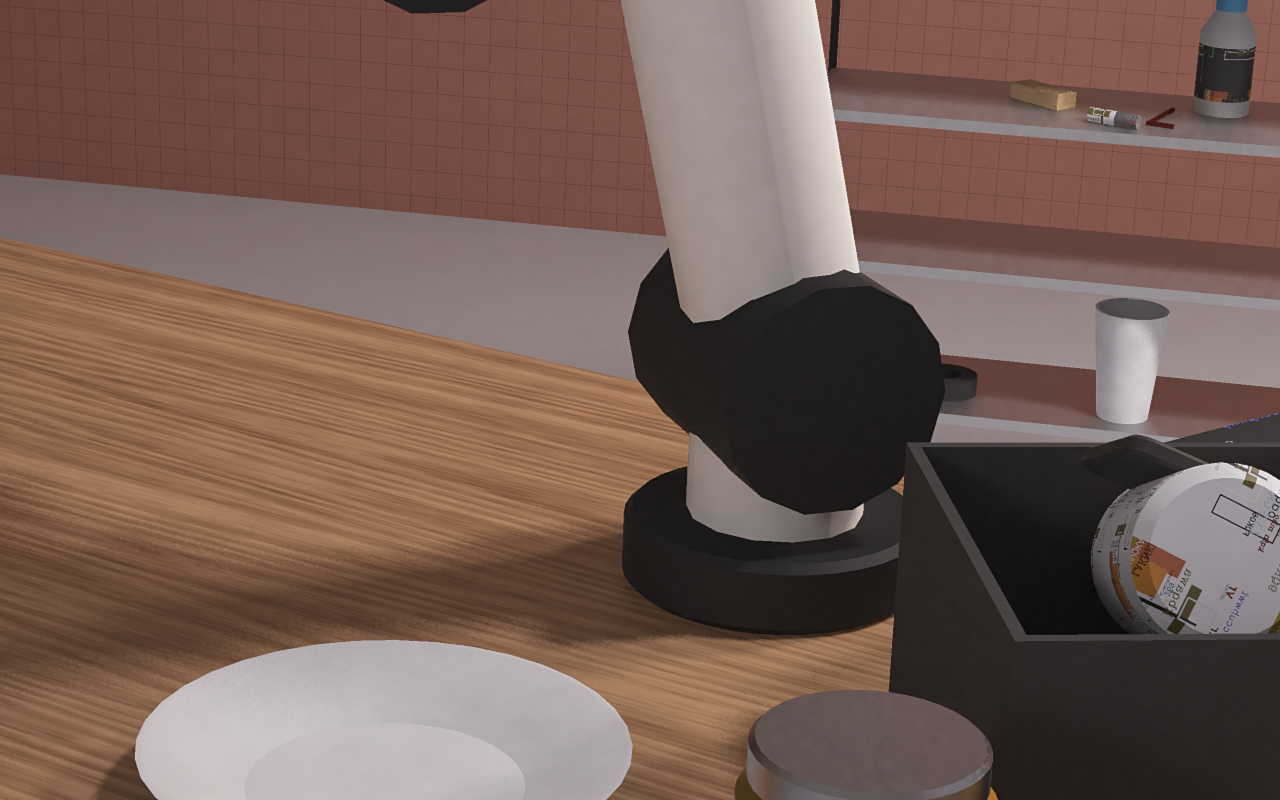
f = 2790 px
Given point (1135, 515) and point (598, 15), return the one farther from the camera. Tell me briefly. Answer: The farther one is point (598, 15).
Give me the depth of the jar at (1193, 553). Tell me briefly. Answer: I'd say 1.05m.
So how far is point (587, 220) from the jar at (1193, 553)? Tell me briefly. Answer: Roughly 3.45m in a straight line.
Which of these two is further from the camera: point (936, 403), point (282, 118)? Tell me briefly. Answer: Point (282, 118) is the farther one.
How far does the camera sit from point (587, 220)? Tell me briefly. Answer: About 4.46m.
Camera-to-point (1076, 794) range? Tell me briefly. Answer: Approximately 0.99m.
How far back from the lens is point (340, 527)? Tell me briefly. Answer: Point (340, 527) sits about 1.37m away.
